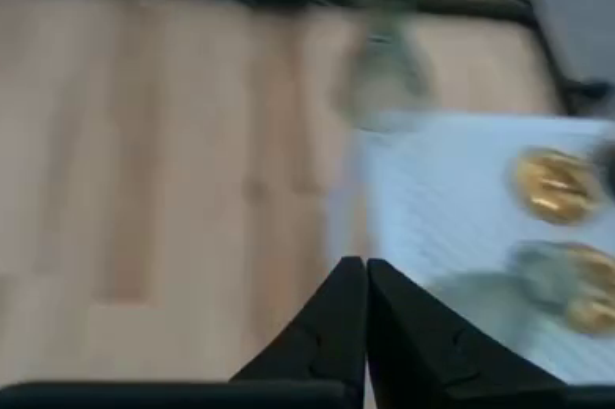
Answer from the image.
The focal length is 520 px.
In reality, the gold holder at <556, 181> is 6.7cm wide.
